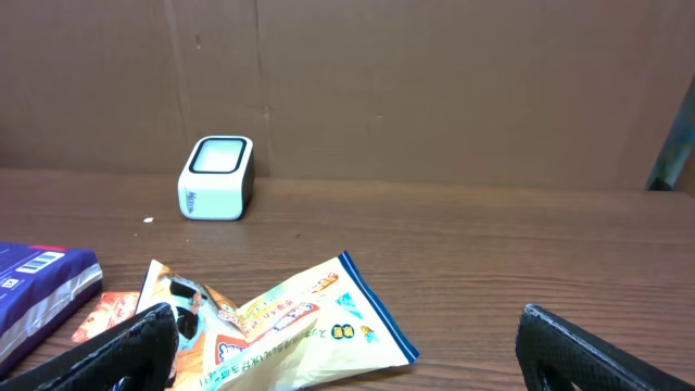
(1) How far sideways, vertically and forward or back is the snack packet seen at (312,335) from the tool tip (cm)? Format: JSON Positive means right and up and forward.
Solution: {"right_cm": -2.5, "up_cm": -13.9, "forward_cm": 12.8}
